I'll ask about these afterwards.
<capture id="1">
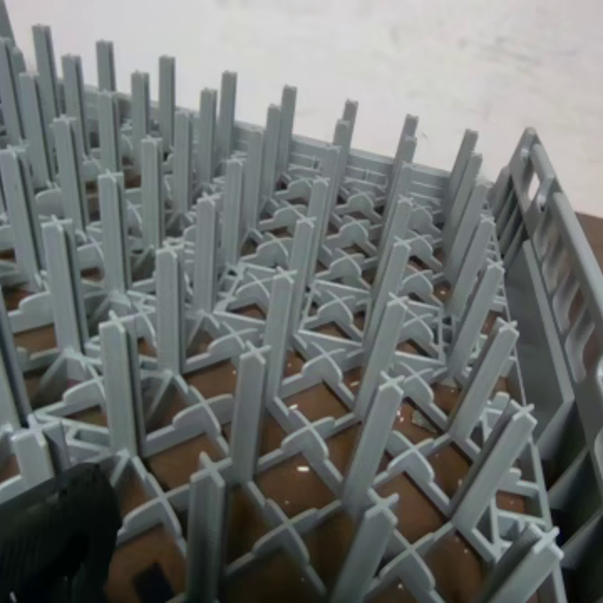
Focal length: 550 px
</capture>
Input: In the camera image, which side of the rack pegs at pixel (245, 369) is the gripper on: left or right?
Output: right
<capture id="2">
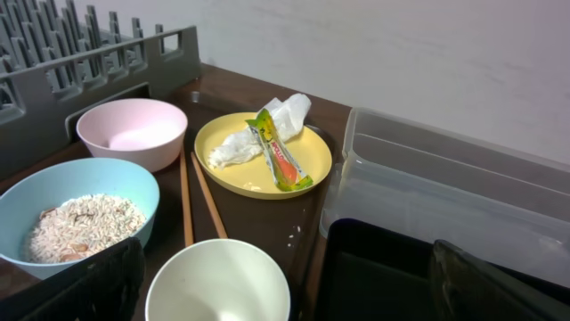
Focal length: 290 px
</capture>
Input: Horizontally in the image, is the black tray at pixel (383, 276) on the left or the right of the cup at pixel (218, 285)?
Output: right
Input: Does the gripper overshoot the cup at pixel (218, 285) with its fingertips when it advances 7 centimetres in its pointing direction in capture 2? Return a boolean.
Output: false
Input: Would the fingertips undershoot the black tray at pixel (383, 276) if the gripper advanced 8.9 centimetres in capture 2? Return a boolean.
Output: true
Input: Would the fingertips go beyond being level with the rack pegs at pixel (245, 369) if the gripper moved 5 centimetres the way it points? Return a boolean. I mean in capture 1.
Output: false
